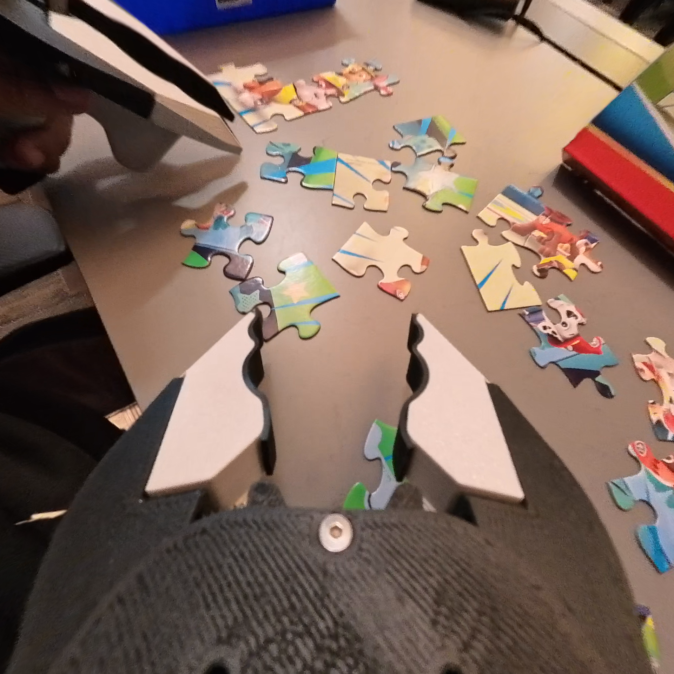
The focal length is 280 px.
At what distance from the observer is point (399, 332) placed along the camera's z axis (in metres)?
0.19

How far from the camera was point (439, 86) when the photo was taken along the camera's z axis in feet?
1.00

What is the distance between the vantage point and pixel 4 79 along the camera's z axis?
13.6 centimetres

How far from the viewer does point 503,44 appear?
0.36 metres

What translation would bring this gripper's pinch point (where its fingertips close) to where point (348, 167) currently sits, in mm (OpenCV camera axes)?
(10, -129, 87)

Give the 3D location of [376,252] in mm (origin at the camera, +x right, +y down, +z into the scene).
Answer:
(29, -62, 208)

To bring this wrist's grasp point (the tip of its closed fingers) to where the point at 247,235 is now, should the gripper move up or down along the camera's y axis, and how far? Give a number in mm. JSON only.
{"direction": "up", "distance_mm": 58}

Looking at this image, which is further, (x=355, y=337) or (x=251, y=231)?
(x=251, y=231)

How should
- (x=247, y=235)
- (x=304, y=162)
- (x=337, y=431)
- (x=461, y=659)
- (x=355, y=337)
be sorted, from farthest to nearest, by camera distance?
(x=304, y=162) > (x=247, y=235) > (x=355, y=337) > (x=337, y=431) > (x=461, y=659)

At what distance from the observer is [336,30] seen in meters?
0.33

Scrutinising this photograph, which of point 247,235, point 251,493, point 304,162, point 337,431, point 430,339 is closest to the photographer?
point 251,493

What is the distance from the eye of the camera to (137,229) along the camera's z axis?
194mm

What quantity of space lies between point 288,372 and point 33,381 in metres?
0.19

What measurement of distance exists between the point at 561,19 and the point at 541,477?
2.142 ft

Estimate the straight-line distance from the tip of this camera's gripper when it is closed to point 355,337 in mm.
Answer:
34

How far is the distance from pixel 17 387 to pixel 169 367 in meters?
0.12

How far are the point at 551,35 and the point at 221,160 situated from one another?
48.8 centimetres

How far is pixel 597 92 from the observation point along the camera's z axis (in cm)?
33.4

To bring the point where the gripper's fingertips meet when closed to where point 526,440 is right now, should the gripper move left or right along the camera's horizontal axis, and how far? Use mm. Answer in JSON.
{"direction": "right", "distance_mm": 47}

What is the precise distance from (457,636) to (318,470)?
11.6 centimetres

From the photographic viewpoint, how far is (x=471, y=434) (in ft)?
0.24

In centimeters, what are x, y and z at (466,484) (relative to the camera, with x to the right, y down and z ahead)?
(2.8, 3.2, 6.1)

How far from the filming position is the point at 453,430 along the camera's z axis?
0.07 meters

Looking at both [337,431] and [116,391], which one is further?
[116,391]

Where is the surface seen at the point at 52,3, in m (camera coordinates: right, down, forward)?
(-0.145, -0.170, 0.144)

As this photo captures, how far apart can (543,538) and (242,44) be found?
44.3 centimetres
